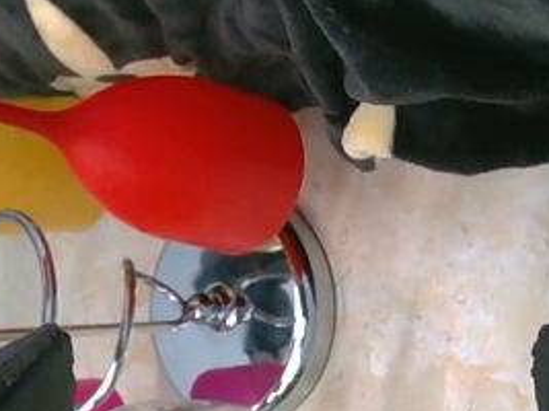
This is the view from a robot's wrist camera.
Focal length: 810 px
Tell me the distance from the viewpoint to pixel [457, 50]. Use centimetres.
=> Close to 29.8 cm.
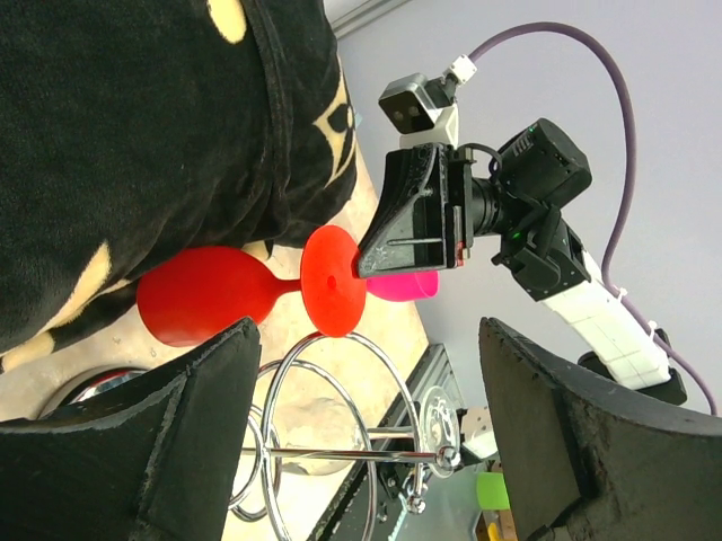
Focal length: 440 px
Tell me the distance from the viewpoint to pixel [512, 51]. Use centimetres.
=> Close to 79.4 cm.
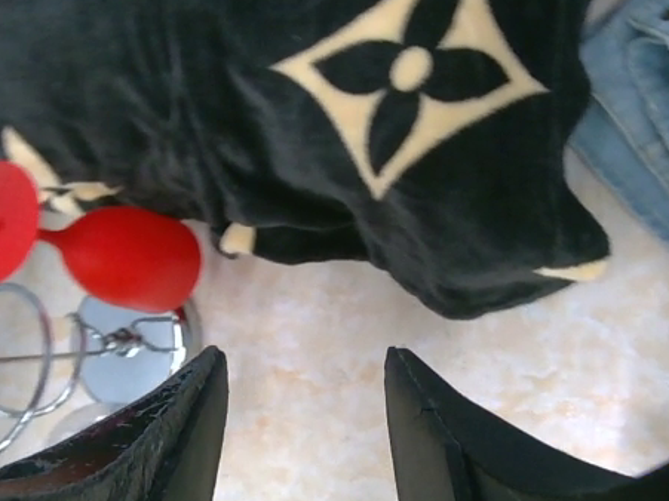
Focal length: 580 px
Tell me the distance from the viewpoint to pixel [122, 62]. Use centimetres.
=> Close to 38.9 cm.
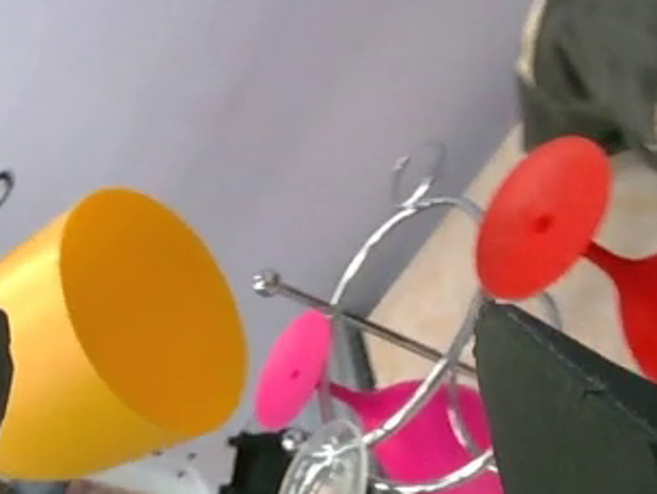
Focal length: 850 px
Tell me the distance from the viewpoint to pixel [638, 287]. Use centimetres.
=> Close to 37.7 cm.
